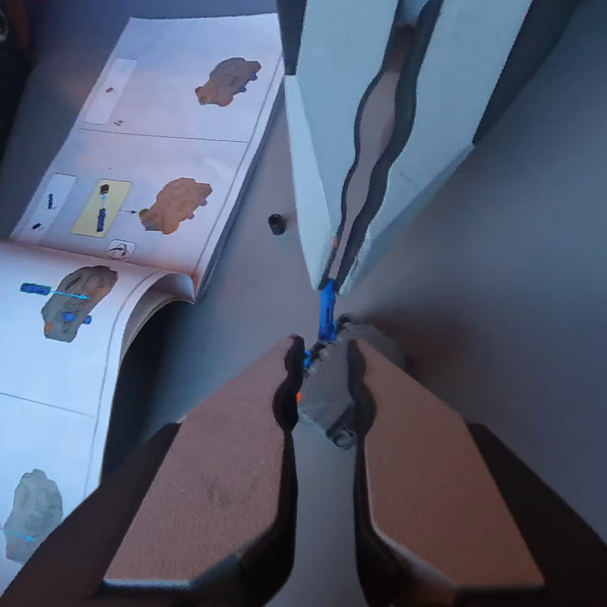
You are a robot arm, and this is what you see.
camera-to-spot at pixel [157, 442] distance: 8.8 cm
camera range to the spot at pixel [254, 295]: 22.0 cm
camera distance the spot at pixel [576, 347] minus the spot at pixel [413, 404]: 7.8 cm
distance the spot at pixel [576, 347] to the spot at pixel [413, 404]: 11.9 cm
